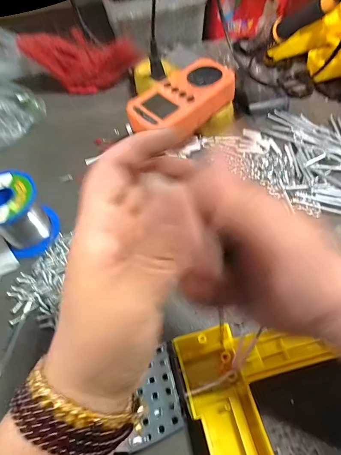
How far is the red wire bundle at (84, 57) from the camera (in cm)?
47.6
